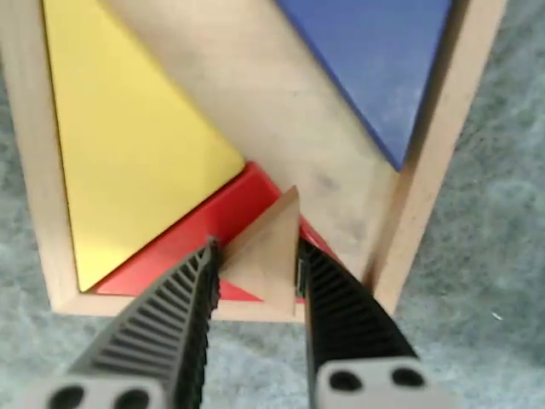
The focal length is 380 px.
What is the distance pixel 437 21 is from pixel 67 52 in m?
0.093

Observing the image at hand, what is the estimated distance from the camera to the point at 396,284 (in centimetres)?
13.7

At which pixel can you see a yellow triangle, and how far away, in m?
[129, 128], 0.106 m

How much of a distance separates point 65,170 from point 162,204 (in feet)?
0.093

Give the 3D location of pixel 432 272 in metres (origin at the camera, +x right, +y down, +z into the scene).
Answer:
(0.060, 0.025, 0.145)

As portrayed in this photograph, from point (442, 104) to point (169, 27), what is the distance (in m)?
0.076

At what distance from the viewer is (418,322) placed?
0.513ft

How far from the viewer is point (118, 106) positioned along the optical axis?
0.337 ft

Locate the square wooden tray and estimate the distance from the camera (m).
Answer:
[434,153], 0.113 m

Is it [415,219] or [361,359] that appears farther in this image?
[415,219]

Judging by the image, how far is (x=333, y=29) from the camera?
0.317 ft

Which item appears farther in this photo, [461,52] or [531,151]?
[531,151]

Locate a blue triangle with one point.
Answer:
[375, 51]

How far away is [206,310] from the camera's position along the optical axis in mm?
98

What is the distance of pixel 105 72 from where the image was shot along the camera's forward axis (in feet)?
0.324

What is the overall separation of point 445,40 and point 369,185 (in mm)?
46

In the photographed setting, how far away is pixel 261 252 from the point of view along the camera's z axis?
0.113m

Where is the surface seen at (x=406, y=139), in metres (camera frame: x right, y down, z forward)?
(0.039, -0.019, 0.111)

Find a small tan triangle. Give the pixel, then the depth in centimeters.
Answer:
(265,247), 11.2 centimeters

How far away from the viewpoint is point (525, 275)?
14.7cm

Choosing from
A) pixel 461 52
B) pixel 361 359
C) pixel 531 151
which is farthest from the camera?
pixel 531 151
